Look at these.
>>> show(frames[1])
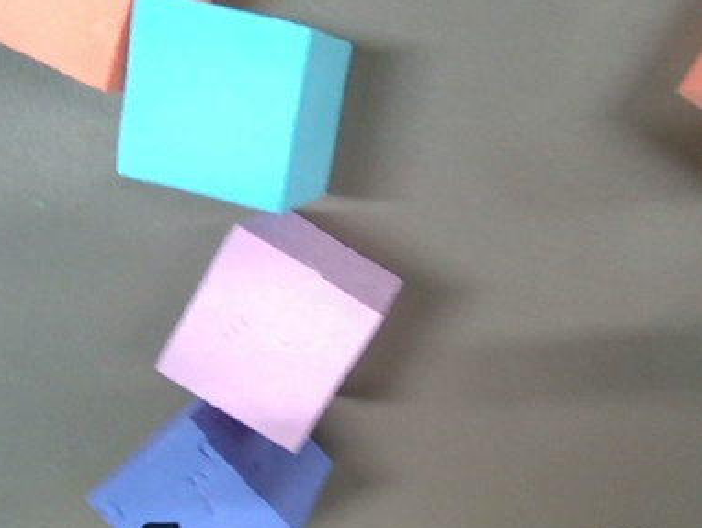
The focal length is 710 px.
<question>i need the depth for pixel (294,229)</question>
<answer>About 28.7 cm from the camera.</answer>
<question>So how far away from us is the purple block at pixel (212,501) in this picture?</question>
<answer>That's 27.7 cm.</answer>
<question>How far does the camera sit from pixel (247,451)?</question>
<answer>Depth: 28.4 cm.</answer>
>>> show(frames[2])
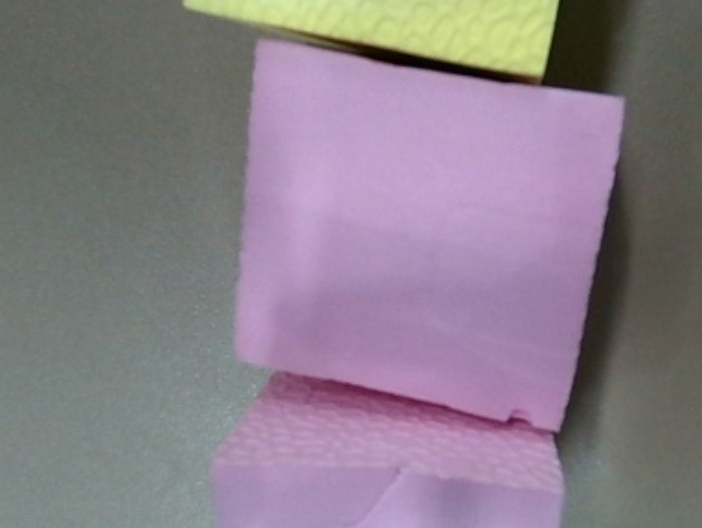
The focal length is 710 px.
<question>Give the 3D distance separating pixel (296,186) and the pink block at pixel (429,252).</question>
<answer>approx 2.6 cm</answer>
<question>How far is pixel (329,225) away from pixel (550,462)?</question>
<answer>It comes to 5.7 cm.</answer>
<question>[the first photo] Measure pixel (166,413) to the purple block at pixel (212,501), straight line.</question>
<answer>I get 7.4 cm.</answer>
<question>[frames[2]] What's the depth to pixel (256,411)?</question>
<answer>Around 13.6 cm.</answer>
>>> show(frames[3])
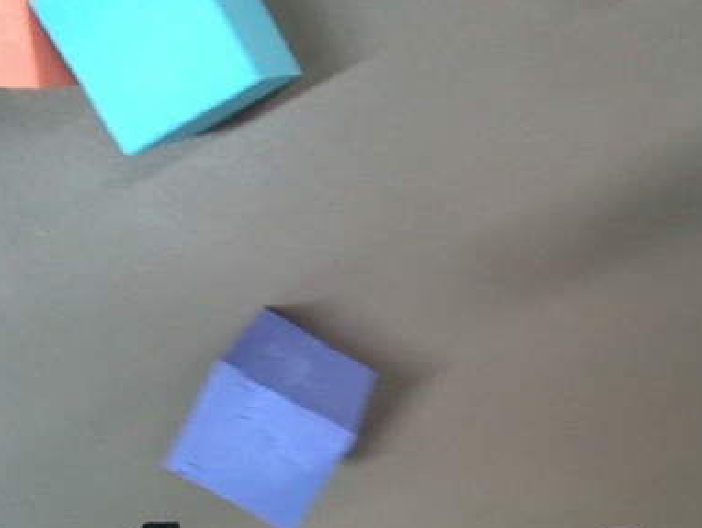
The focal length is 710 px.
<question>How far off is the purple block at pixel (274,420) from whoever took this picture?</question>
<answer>The depth is 29.4 cm.</answer>
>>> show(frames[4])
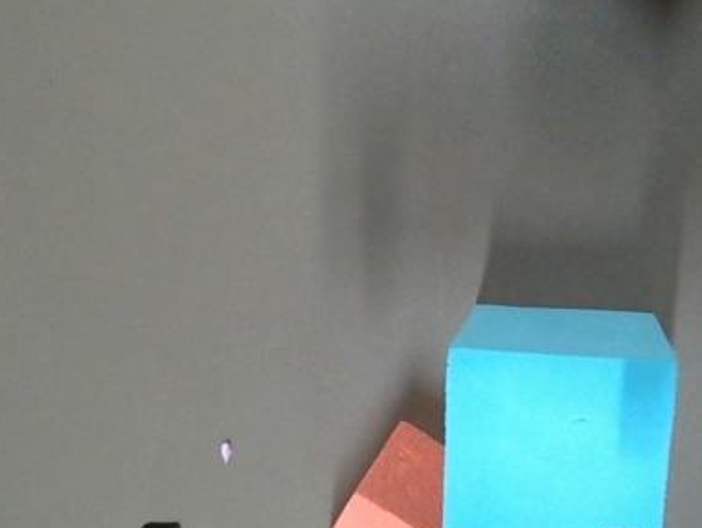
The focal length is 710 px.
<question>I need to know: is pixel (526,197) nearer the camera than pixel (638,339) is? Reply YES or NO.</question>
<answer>NO.</answer>
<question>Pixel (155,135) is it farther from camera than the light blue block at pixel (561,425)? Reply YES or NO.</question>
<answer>YES.</answer>
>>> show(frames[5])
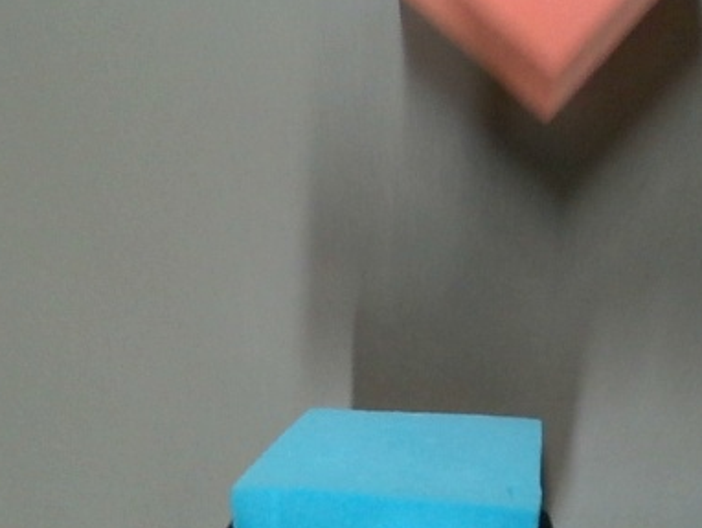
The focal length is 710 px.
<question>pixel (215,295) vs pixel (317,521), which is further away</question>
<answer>It's pixel (215,295).</answer>
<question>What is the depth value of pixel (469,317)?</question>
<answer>Estimated at 21.5 cm.</answer>
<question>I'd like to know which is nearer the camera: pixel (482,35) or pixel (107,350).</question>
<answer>pixel (482,35)</answer>
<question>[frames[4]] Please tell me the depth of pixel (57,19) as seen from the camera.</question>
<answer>Somewhere near 28.3 cm.</answer>
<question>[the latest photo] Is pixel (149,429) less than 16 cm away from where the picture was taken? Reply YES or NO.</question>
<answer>NO.</answer>
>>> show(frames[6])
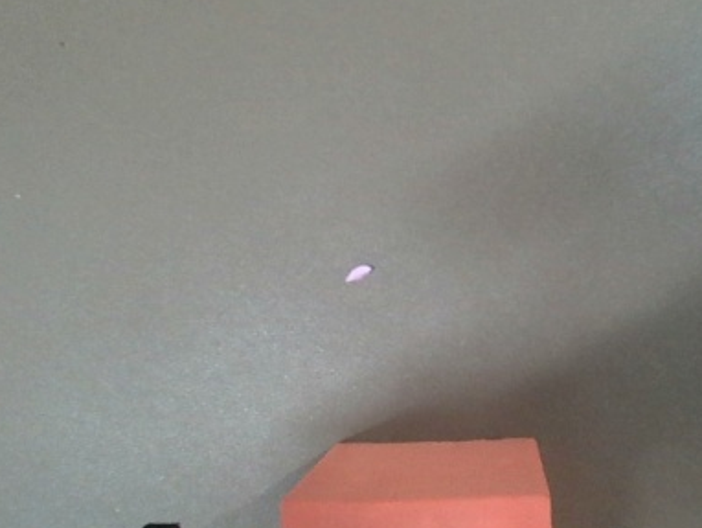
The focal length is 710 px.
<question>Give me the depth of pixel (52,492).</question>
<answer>Estimated at 24.1 cm.</answer>
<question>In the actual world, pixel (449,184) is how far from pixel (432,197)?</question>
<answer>My estimate is 0.6 cm.</answer>
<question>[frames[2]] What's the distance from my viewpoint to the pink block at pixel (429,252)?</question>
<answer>12.4 cm from the camera.</answer>
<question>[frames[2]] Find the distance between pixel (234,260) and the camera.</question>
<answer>The depth is 19.3 cm.</answer>
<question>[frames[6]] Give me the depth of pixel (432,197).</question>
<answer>I'd say 22.0 cm.</answer>
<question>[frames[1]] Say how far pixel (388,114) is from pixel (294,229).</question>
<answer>~6.0 cm</answer>
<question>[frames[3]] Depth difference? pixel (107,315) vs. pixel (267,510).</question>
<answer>Close to 5.4 cm.</answer>
